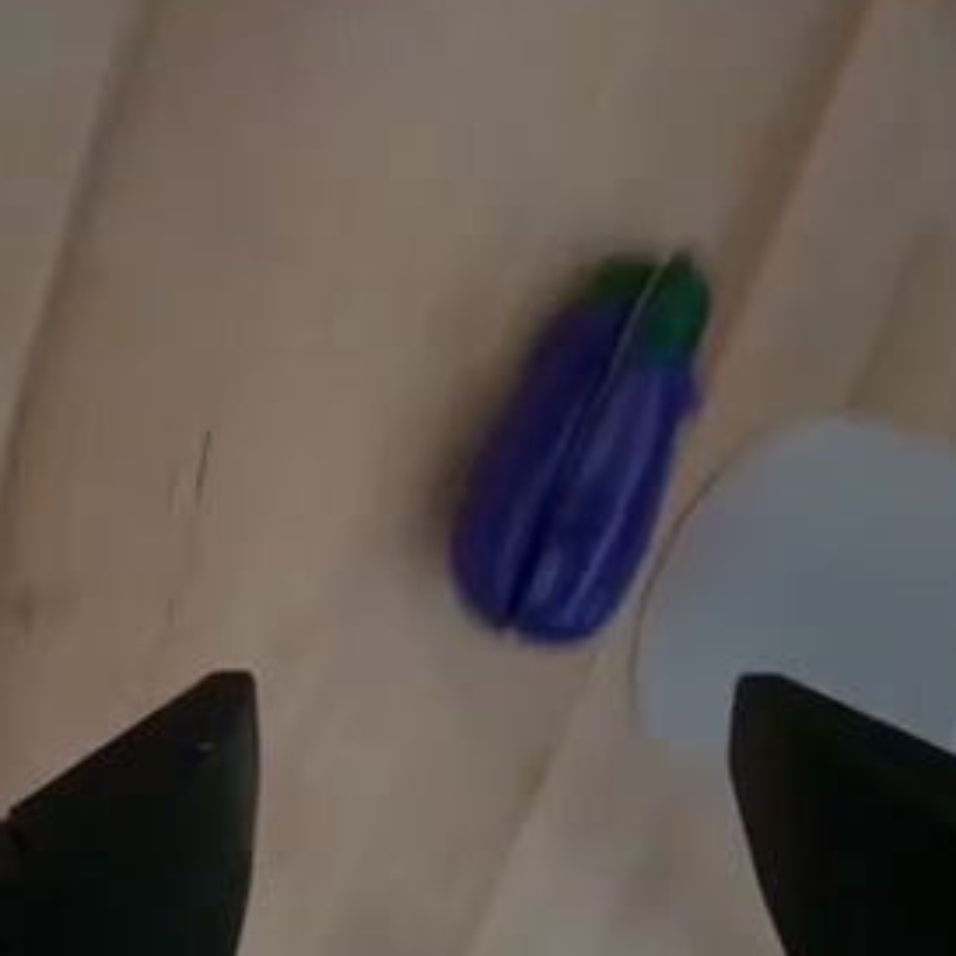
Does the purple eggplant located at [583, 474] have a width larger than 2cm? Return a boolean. true
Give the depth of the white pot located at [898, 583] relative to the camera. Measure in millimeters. The depth is 215mm.
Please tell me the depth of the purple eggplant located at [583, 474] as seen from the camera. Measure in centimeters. Estimated at 19cm.
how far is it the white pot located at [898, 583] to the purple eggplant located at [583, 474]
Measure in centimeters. approx 7cm
